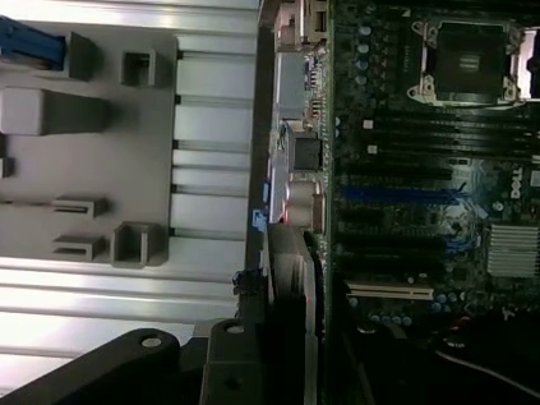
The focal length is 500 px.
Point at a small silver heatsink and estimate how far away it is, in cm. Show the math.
Pixel: (512, 242)
Edge pixels: (512, 276), (515, 225)
Apparent size = sqrt((515 - 512)**2 + (276 - 225)**2) = 51 px
Real size ~ 4.4 cm
Distance = focal length * real size / apparent size = 500 * 4.4 / 51 = 43.1 cm
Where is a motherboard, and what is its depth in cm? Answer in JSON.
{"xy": [470, 81], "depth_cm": 42.4}
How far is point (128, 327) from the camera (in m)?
0.458
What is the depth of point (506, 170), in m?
0.429
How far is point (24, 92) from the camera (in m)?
0.302
